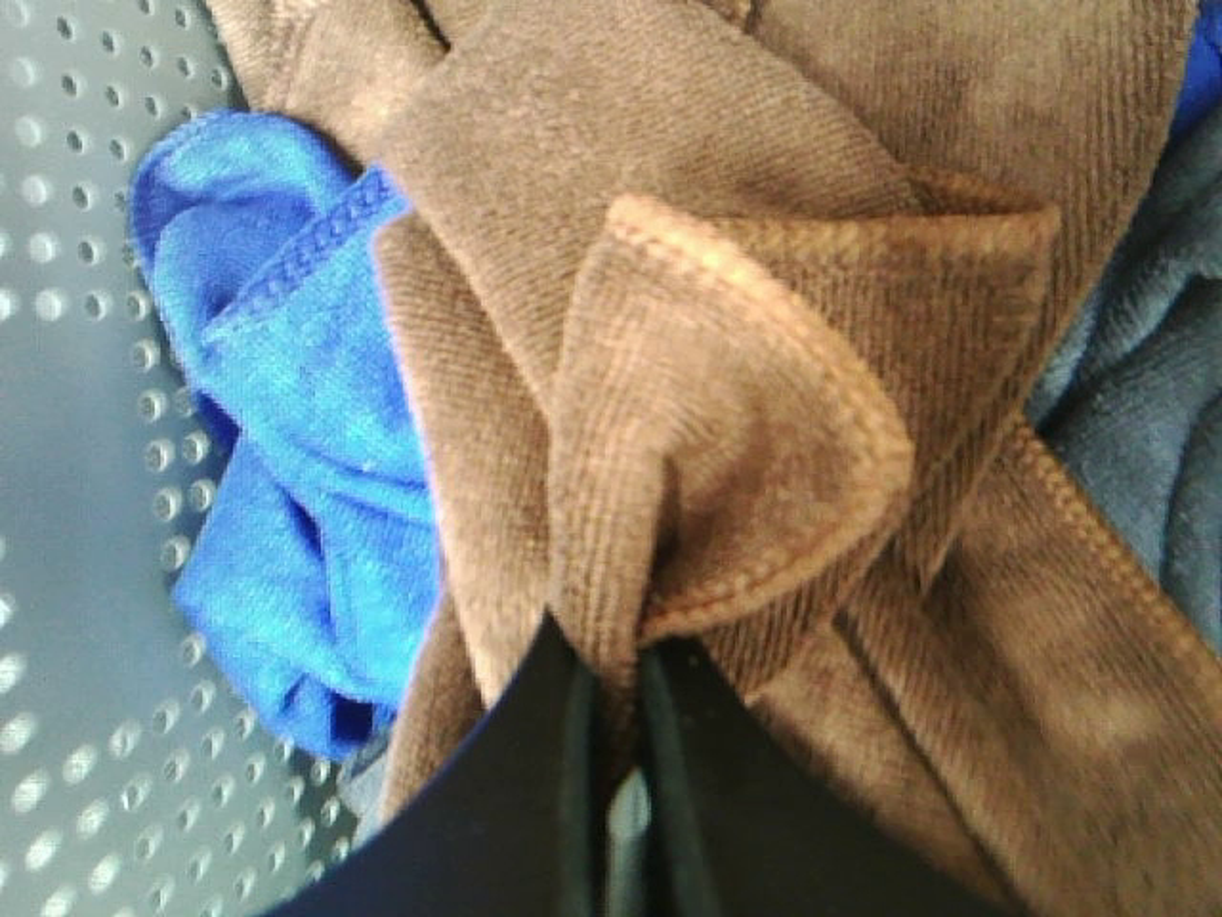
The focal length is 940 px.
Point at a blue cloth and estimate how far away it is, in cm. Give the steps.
Pixel: (287, 480)
Opposite edges: (258, 115), (321, 756)
Size in the image = √((321 − 258)² + (756 − 115)²) = 644 px
Physical size ≈ 13.5 cm
Depth = focal length × physical size ÷ size in the image = 940 × 13.5 ÷ 644 = 19.7 cm
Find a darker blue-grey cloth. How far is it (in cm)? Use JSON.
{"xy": [1146, 421], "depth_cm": 14.9}
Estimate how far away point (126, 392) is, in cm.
18.4
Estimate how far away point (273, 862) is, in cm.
21.0
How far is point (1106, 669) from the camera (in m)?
0.135
